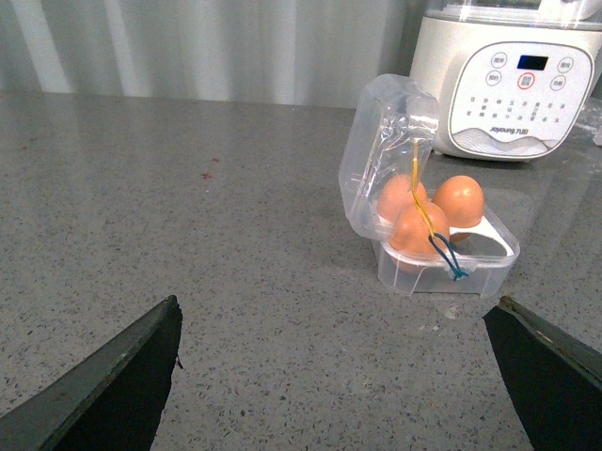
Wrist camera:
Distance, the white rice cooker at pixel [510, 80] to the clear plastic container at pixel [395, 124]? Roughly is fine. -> 31 centimetres
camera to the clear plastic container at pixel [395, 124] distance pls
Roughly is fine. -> 21 centimetres
